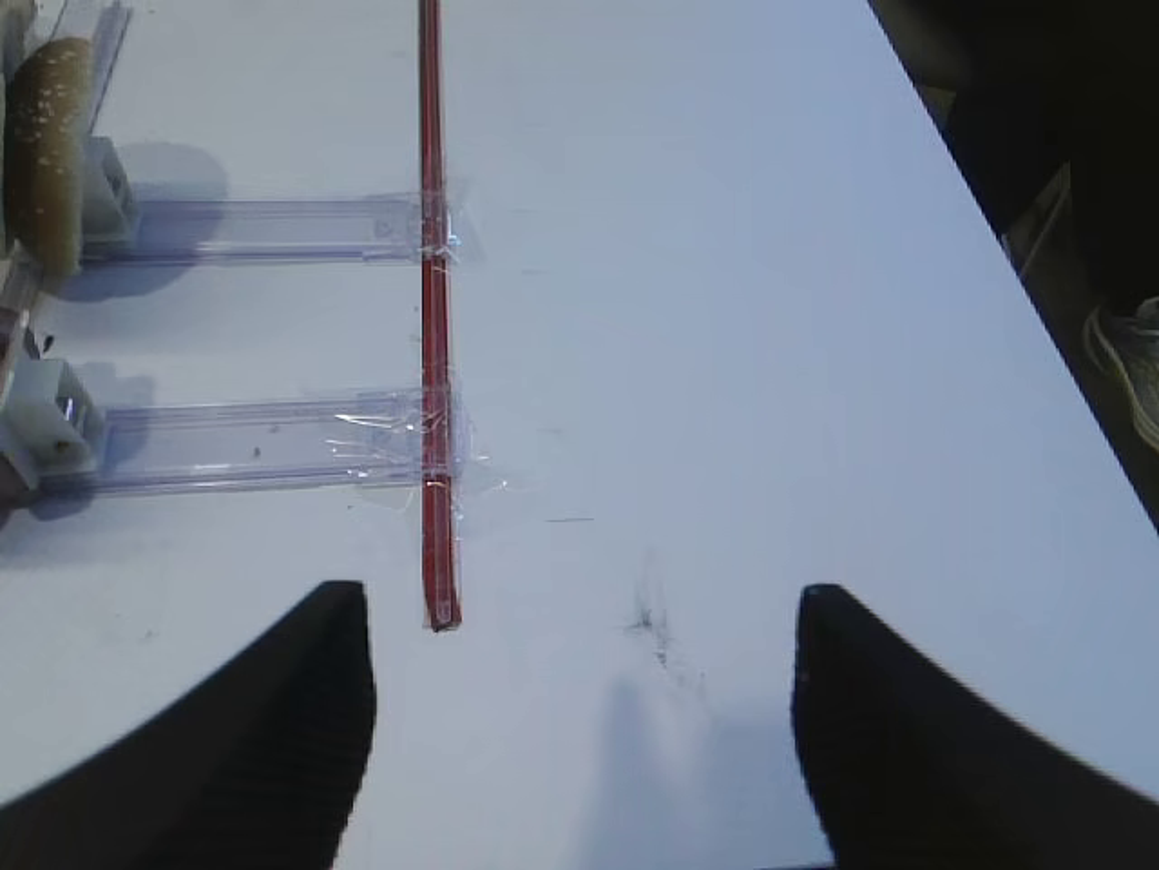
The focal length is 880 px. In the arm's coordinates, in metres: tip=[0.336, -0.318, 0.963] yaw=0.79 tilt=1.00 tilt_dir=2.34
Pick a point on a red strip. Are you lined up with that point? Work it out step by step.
Red strip: at (433, 309)
Spot straight below the gripper: (556, 863)
Error right in the picture ≈ -0.056 m
Error up in the picture ≈ 0.212 m
Picture right, in the arm's axes = (cos(yaw), sin(yaw)) = (cos(0.79), sin(0.79)) = (0.704, 0.710)
Picture up, in the arm's axes = (-sin(yaw), cos(yaw)) = (-0.710, 0.704)
Move = error right · picture right + error up · picture up = -0.056 · (0.704, 0.710) + 0.212 · (-0.710, 0.704) = (-0.190, 0.109) m
New position = tip + move = (0.336, -0.318) + (-0.190, 0.109) = (0.146, -0.209) m
Distance to move = √((-0.190)² + 0.109²) = 0.219 m
Lined up (within 0.02 m)? 0.219 ≥ 0.02, so no
